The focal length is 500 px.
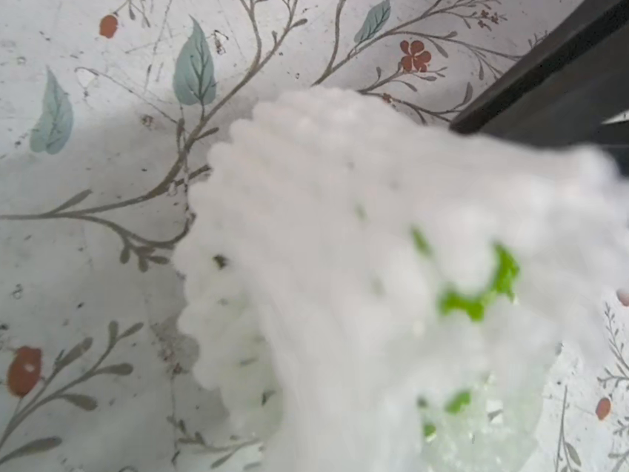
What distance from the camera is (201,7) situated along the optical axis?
17.4 cm

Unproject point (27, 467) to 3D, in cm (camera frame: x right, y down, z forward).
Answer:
(-6.8, 5.1, 13.9)

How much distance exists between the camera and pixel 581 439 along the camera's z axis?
176 mm

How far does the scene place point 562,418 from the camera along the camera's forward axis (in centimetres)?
17.6

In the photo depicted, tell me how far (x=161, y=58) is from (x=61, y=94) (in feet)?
0.10

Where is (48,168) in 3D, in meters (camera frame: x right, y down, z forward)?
(-0.075, -0.019, 0.153)

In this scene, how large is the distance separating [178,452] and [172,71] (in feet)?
0.35

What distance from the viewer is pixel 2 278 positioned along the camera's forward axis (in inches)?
5.72

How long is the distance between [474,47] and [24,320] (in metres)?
0.18

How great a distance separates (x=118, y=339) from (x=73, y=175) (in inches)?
1.81

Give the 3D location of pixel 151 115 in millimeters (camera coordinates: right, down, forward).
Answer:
(-51, -37, 163)

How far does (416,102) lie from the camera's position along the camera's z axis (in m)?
0.19

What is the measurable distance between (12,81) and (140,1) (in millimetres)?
45

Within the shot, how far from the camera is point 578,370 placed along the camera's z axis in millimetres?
182

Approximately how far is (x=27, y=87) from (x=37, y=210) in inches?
1.41

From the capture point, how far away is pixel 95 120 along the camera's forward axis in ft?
0.52

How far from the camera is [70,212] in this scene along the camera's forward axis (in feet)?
0.50

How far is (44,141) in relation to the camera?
154 mm
